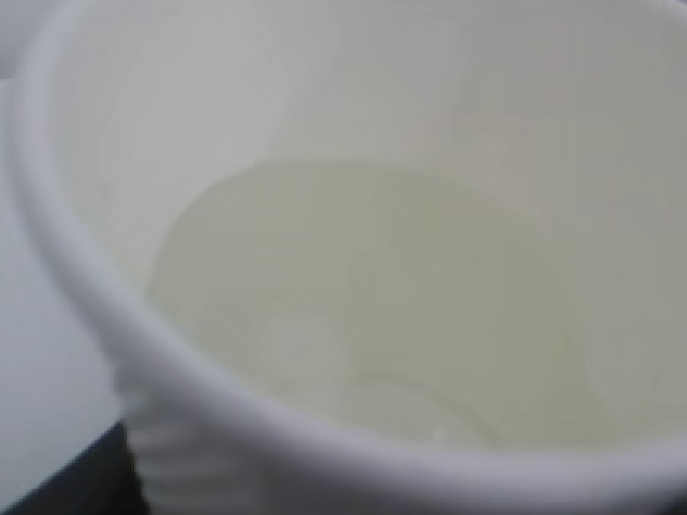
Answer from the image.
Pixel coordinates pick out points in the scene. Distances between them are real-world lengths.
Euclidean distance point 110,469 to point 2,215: 192 mm
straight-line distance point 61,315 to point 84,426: 43 mm
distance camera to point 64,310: 219 mm
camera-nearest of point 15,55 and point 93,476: Point 93,476
